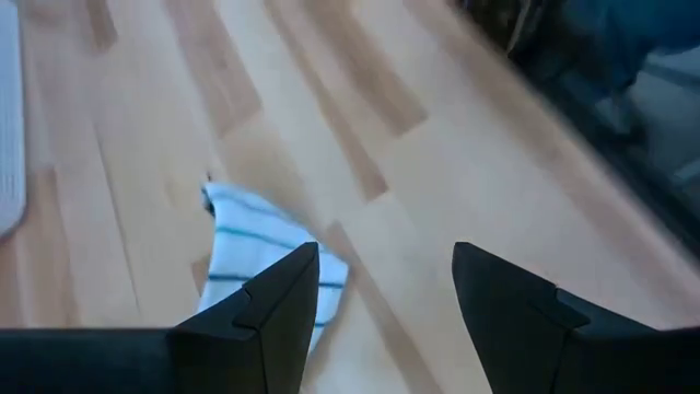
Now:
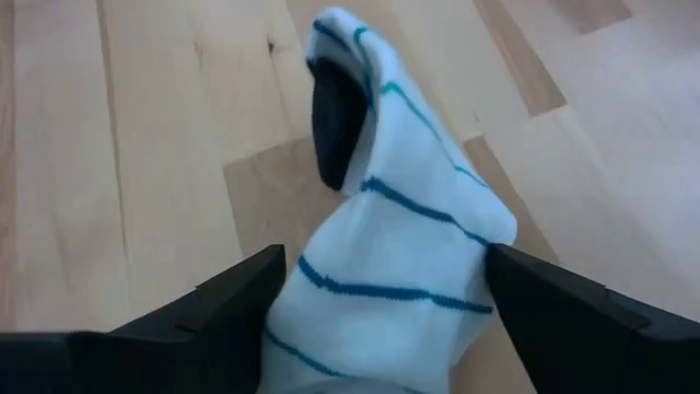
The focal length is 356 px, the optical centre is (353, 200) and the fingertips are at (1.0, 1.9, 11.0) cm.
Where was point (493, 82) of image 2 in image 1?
[344, 181]
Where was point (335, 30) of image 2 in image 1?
[207, 194]
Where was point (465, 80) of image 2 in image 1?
[326, 182]
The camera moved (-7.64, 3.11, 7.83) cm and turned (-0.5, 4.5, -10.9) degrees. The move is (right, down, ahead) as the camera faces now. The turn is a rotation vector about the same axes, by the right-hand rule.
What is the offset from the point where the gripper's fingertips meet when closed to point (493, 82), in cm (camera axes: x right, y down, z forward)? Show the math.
In image 1: (344, 181)
Lens distortion: small
With the camera's turn undone = (344, 181) rotated by (0.5, -4.5, 10.9) degrees = (320, 174)
Parallax in x = 320 - 493 = -173 px
Pixels from centre = 320 - 353 = -33 px
Depth = (focal length * move right - pixels from centre * move ahead) / parallax = (356 * (-7.64) - (-33) * 7.83) / (-173) = (-2719.84 - (-258.39)) / (-173) = -2461.45 / (-173) = 14.2 cm
Right of the camera = (x - centre x) * depth / focal length = (493 - 353) * 14.2 / 356 = 5.6 cm
Down from the camera = (y - centre y) * depth / focal length = (82 - 200) * 14.2 / 356 = -4.7 cm
Offset = (right, down, depth) - fingertips = (5.6, -4.7, 14.2) - (1.0, 1.9, 11.0) = (4.6, -6.6, 3.2) cm
Is that point where the fingertips would close? no
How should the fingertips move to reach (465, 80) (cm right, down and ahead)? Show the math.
In image 1: (326, 182)
Lens distortion: small
With the camera's turn undone = (326, 182) rotated by (0.5, -4.5, 10.9) degrees = (302, 171)
Parallax in x = 302 - 465 = -163 px
Pixels from centre = 302 - 353 = -51 px
Depth = (focal length * move right - pixels from centre * move ahead) / parallax = (356 * (-7.64) - (-51) * 7.83) / (-163) = (-2719.84 - (-399.33)) / (-163) = -2320.51 / (-163) = 14.2 cm
Right of the camera = (x - centre x) * depth / focal length = (465 - 353) * 14.2 / 356 = 4.5 cm
Down from the camera = (y - centre y) * depth / focal length = (80 - 200) * 14.2 / 356 = -4.8 cm
Offset = (right, down, depth) - fingertips = (4.5, -4.8, 14.2) - (1.0, 1.9, 11.0) = (3.5, -6.7, 3.2) cm
Is that point where the fingertips would close? no
